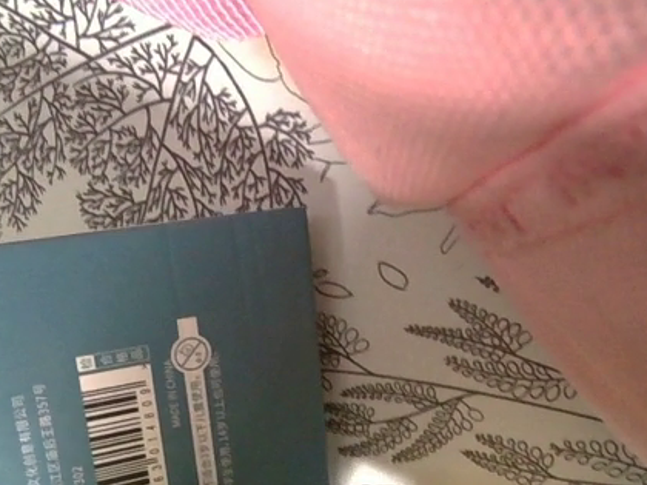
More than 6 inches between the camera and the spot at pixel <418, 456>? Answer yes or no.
No
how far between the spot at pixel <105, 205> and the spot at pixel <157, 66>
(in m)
I get 0.028 meters.
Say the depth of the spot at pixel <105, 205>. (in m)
Approximately 0.111 meters.
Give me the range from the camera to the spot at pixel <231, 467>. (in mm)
Around 90 millimeters.
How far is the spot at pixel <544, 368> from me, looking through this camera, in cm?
Depth: 9.0 centimeters.
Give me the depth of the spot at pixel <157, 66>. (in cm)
Its depth is about 10.3 centimeters.
